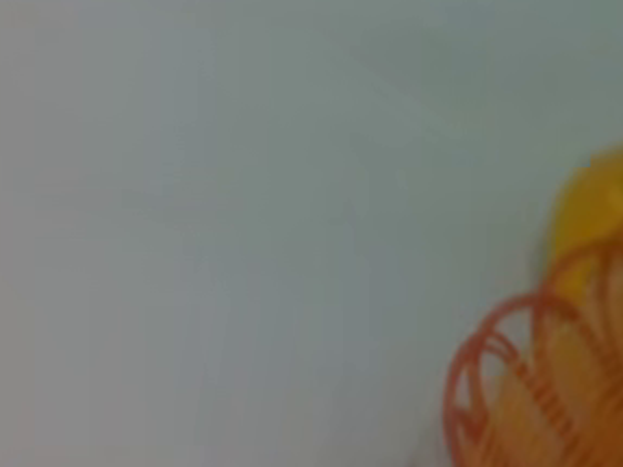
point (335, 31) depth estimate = 24 inches.
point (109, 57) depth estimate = 23 inches.
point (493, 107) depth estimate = 21 inches.
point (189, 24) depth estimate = 24 inches.
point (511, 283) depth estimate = 17 inches.
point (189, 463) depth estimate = 14 inches.
